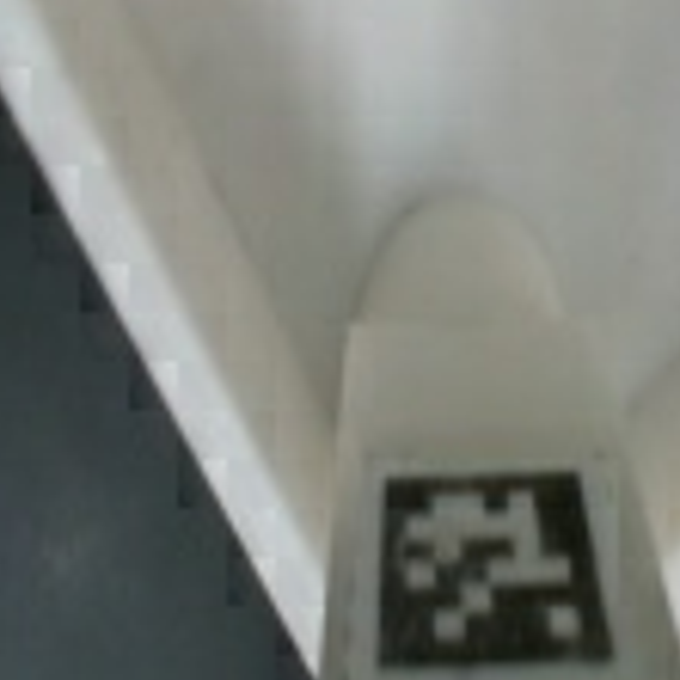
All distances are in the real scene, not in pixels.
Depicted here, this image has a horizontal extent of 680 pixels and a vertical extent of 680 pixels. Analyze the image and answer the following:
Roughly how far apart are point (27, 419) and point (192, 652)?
3.4 cm

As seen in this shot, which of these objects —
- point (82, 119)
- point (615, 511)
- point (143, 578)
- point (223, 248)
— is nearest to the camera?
point (615, 511)

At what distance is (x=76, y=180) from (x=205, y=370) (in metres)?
0.019

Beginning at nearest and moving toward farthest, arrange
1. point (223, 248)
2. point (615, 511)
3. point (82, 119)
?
point (615, 511) < point (82, 119) < point (223, 248)

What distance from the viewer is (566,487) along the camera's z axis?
0.085 meters

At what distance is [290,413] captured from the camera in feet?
0.449

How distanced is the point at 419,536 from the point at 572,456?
0.016 meters

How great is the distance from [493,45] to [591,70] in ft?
0.047

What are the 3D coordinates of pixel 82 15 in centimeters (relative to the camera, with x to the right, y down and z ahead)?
(-3.1, -2.2, 12.3)

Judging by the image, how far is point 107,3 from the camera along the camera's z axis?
0.133m

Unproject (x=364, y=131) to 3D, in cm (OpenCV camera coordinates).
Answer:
(0.4, -1.7, 14.0)

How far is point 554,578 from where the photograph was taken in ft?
0.258

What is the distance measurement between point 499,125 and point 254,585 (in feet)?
0.193

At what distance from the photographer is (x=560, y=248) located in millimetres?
142

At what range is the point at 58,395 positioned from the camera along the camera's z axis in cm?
15.5

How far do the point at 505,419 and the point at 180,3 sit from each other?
0.217 feet

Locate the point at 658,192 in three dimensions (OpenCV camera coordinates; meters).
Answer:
(0.047, -0.012, 0.139)

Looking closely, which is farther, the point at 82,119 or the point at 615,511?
the point at 82,119

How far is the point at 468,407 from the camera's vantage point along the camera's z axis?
3.69 inches

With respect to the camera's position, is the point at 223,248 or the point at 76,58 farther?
the point at 223,248

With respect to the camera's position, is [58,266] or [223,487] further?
[58,266]

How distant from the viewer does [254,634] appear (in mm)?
163

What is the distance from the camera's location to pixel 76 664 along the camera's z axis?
0.165m
